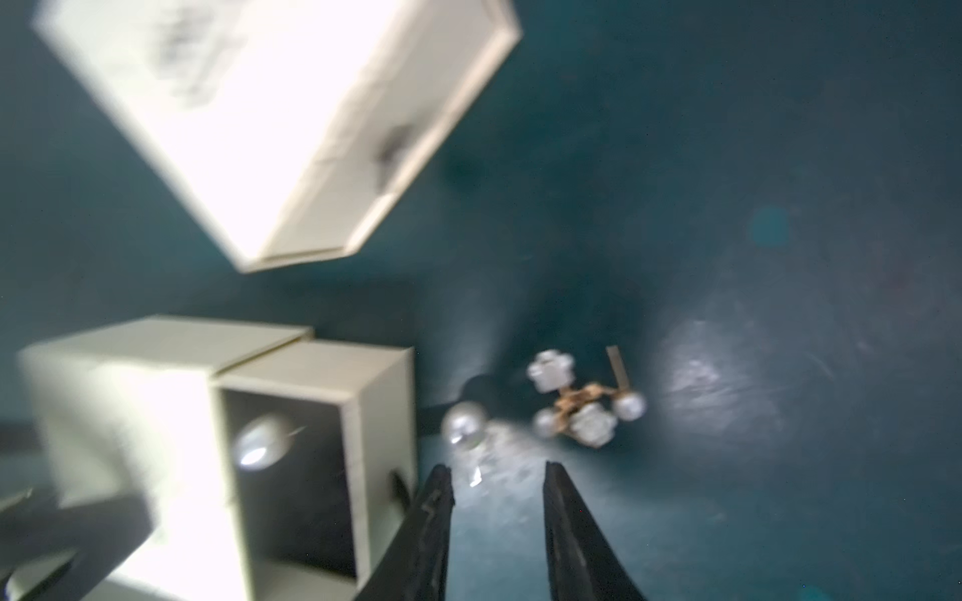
Q1. What's the forward offset of the pearl located at x=466, y=418 from the fingertips along the tool axis in centimeters? Roughly is fine.
A1. 2 centimetres along the approach axis.

